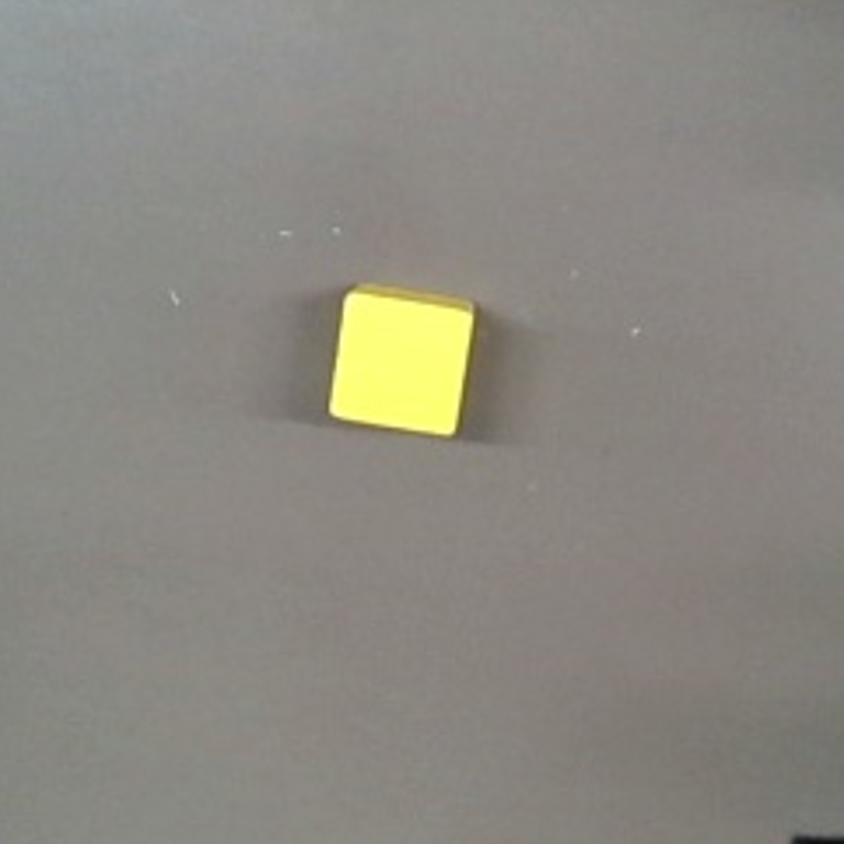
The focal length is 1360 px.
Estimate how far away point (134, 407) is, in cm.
57.2
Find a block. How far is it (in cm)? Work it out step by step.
Position in the image: (404, 362)
Endpoints: (392, 429), (415, 291)
Apparent size = sqrt((415 - 392)^2 + (429 - 291)^2) = 140 px
True size ≈ 5.4 cm
Distance = focal length * true size / apparent size = 1360 * 5.4 / 140 = 52.5 cm
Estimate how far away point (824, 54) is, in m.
0.548
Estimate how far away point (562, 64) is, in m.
0.550
